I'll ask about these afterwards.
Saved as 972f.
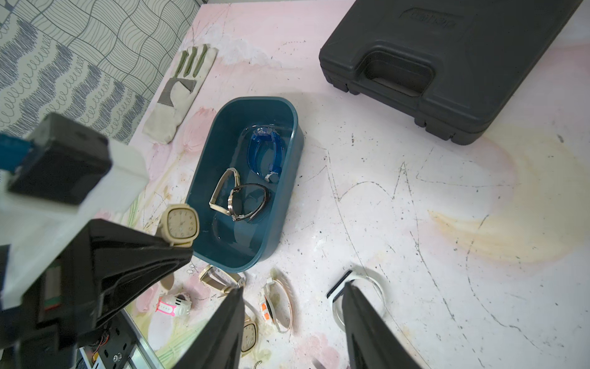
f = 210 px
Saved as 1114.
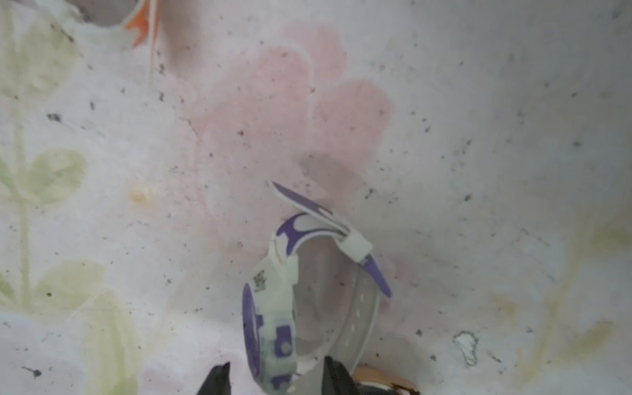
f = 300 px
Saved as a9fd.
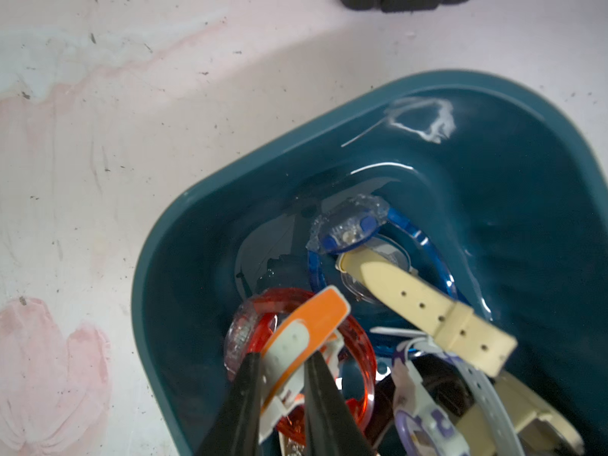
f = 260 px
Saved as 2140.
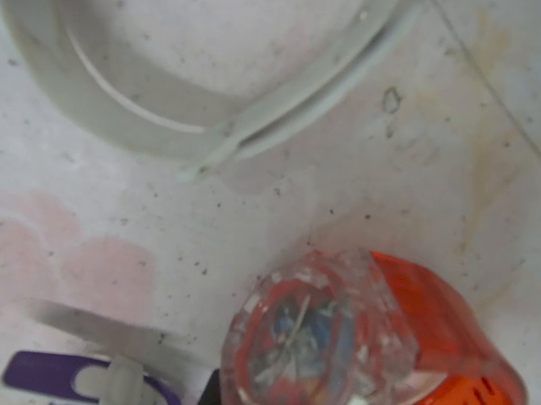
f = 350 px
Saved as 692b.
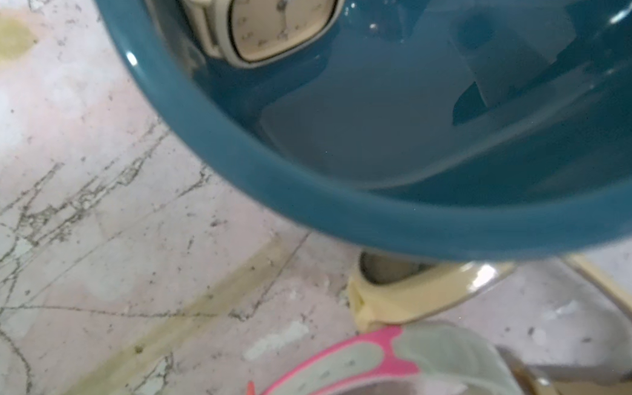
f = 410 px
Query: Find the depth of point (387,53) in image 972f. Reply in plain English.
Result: Along the camera's viewing axis, point (387,53) in image 972f is 27.2 centimetres out.
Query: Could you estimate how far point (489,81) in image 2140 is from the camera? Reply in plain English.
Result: Measured from the camera, point (489,81) in image 2140 is 7.3 centimetres away.
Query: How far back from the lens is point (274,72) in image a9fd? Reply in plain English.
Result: Point (274,72) in image a9fd sits 14.7 centimetres from the camera.
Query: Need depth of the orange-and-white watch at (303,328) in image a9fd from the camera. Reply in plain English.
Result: The orange-and-white watch at (303,328) in image a9fd sits 8.8 centimetres from the camera.
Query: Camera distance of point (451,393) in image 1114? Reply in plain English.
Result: Relative to the camera, point (451,393) in image 1114 sits at a depth of 13.4 centimetres.
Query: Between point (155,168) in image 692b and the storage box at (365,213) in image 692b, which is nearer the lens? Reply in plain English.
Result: Checking the storage box at (365,213) in image 692b against point (155,168) in image 692b, the one with less depth is the storage box at (365,213) in image 692b.
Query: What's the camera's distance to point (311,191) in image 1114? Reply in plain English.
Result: As far as I can tell, point (311,191) in image 1114 is 9.8 centimetres from the camera.
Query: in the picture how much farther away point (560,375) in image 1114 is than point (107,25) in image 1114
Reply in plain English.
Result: The additional distance from the camera to point (560,375) in image 1114, beyond point (107,25) in image 1114, is 6.1 centimetres.
